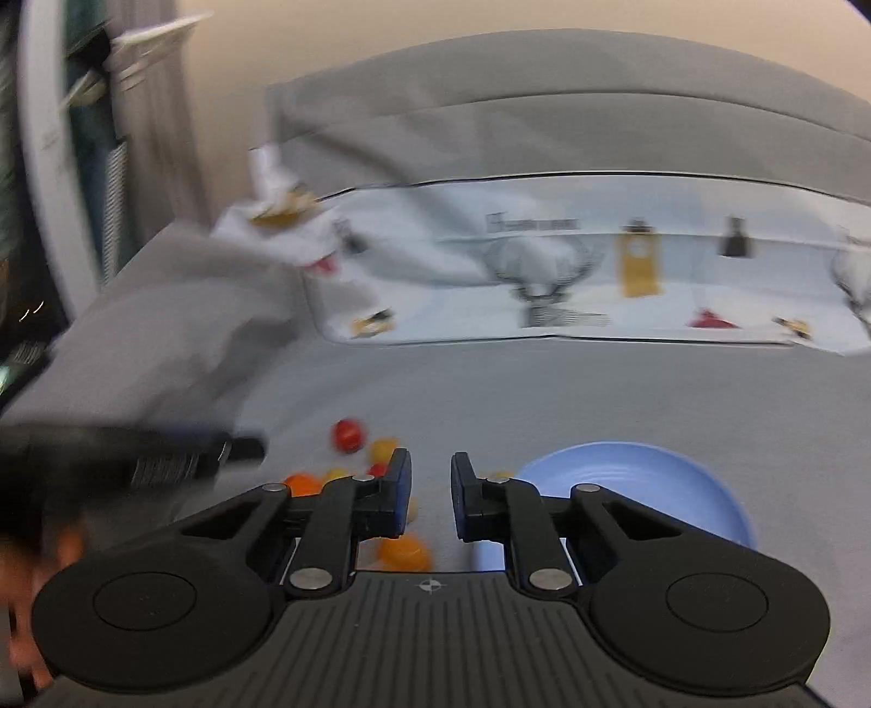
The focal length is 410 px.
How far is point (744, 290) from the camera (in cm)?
49.5
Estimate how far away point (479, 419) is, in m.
0.392
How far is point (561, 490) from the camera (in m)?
0.296
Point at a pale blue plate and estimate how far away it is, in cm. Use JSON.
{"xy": [657, 477], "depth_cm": 28.2}
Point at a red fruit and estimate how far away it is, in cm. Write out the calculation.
Pixel: (349, 436)
Edge pixels: (348, 419), (348, 453)
Apparent size = 453 - 419 = 34 px
Real size ≈ 3.2 cm
Distance = focal length × real size / apparent size = 410 × 3.2 / 34 = 38.6 cm
